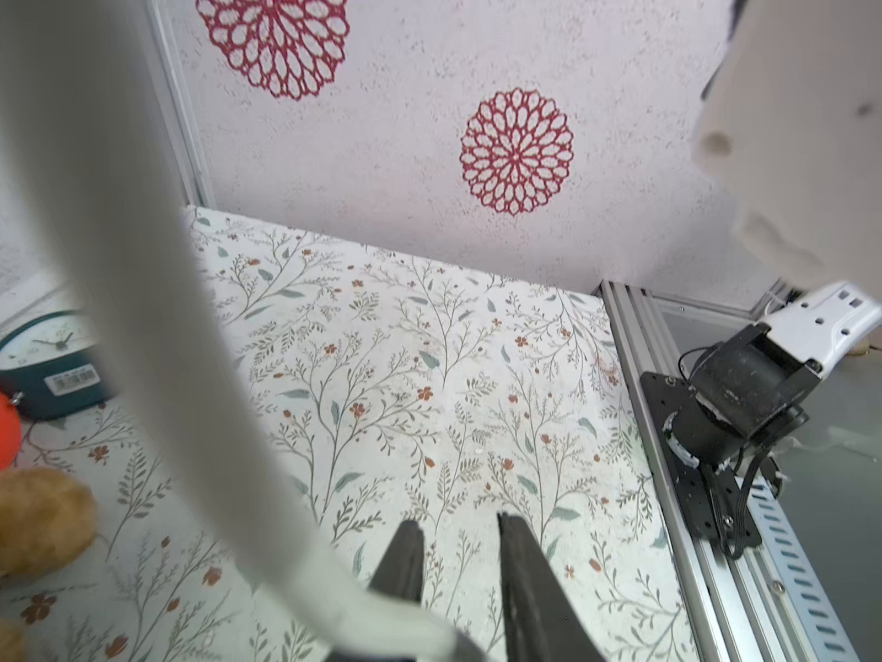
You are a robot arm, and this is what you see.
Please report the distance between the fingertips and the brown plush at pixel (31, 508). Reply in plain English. The distance separating the brown plush at pixel (31, 508) from the fingertips is 0.317 m.
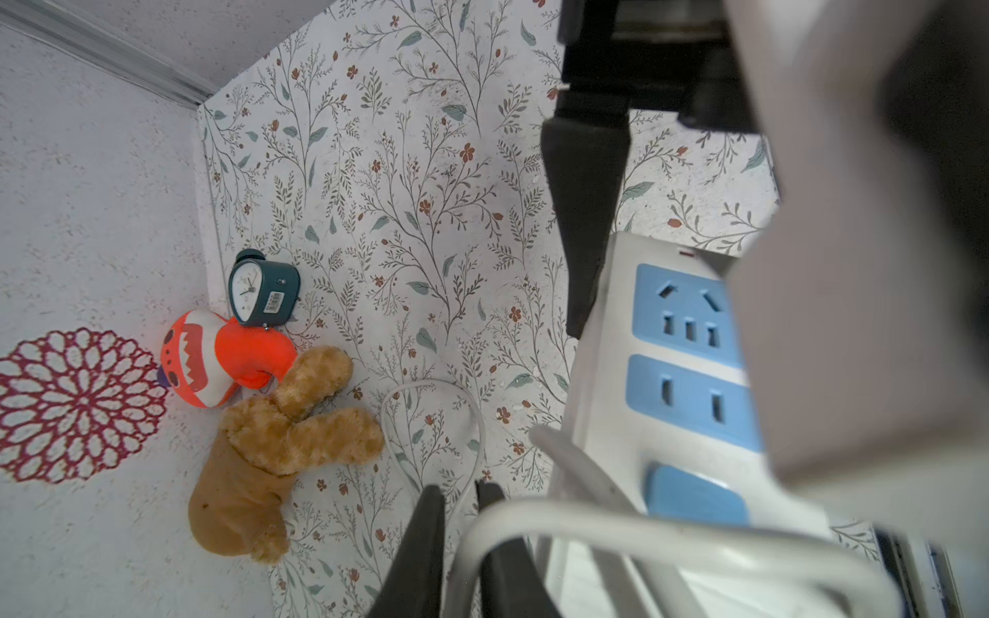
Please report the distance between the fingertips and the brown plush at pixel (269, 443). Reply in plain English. The distance separating the brown plush at pixel (269, 443) from the fingertips is 0.395 m.
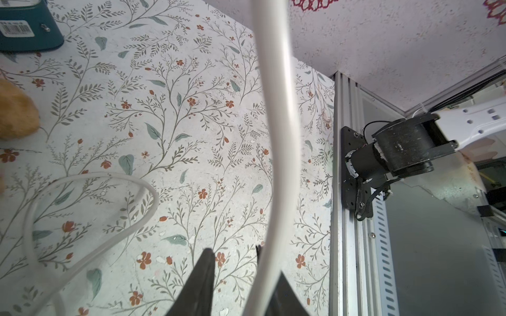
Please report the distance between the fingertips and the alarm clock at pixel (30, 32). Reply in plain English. The distance separating the alarm clock at pixel (30, 32) from the fingertips is 0.386 m.
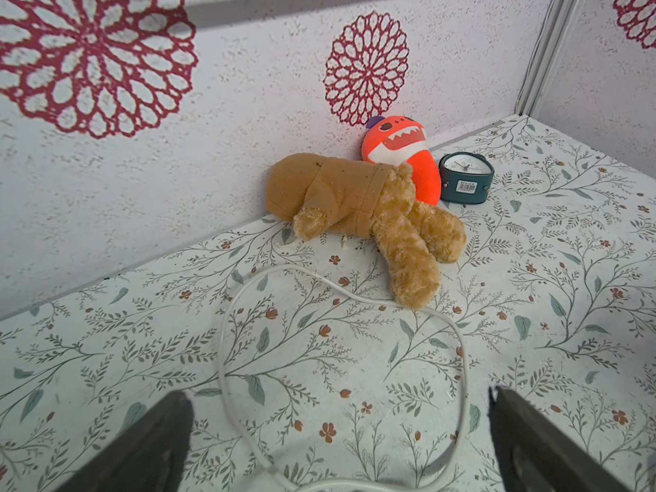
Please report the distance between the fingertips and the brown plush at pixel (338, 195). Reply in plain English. The distance separating the brown plush at pixel (338, 195) from the fingertips is 0.346 m.
